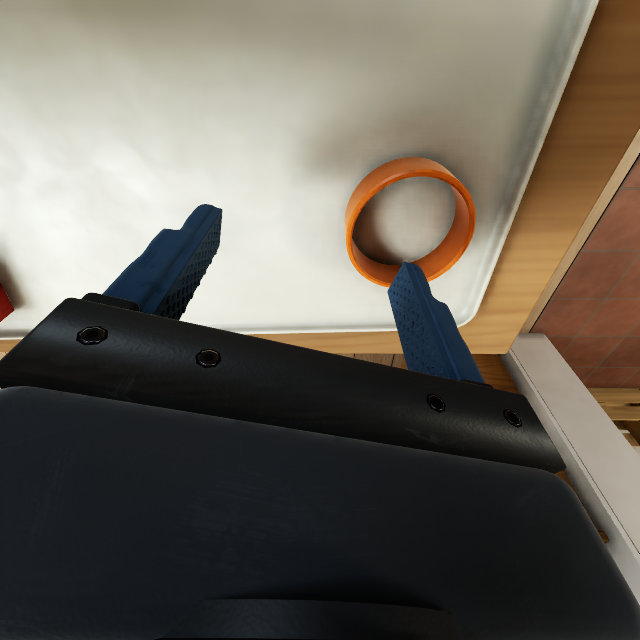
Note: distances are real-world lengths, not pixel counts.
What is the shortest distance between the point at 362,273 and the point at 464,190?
71 millimetres

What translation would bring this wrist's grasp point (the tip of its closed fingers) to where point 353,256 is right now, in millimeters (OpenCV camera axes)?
(24, -6, 36)

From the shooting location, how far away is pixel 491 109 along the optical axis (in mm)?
156

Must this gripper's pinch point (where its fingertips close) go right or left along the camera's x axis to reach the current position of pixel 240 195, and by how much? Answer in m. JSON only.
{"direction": "left", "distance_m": 0.046}

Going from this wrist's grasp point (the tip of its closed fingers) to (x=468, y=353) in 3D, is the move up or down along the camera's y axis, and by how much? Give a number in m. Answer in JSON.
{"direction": "down", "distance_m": 0.045}

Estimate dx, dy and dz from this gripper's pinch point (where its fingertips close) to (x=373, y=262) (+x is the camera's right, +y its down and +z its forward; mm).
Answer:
(41, -8, 64)

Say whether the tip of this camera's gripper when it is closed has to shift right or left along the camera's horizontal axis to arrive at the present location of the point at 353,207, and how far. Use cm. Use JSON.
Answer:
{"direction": "right", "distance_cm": 2.3}

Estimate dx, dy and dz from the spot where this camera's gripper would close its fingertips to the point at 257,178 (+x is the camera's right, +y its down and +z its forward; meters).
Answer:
(-0.034, -0.052, 0.032)

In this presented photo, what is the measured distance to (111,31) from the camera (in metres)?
0.139

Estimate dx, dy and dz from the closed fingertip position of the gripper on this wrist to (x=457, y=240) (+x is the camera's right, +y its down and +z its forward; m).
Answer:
(0.089, -0.017, 0.038)

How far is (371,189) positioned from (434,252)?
0.073m

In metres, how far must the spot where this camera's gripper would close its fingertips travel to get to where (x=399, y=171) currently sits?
0.063

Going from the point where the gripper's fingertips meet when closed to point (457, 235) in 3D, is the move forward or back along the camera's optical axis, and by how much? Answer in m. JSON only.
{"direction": "forward", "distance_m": 0.039}

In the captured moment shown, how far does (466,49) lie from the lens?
141 millimetres

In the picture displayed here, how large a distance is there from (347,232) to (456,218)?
0.238 ft

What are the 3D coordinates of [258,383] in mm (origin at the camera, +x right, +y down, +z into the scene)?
(-12, 12, 58)

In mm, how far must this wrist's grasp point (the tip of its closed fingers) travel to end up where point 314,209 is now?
58

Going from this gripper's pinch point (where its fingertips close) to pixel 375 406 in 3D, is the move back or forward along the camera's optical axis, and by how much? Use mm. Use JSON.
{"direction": "back", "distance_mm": 87}

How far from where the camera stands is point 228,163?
17.5cm

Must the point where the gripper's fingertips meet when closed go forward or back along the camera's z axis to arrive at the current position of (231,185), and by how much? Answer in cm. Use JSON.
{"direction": "forward", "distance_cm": 3.4}
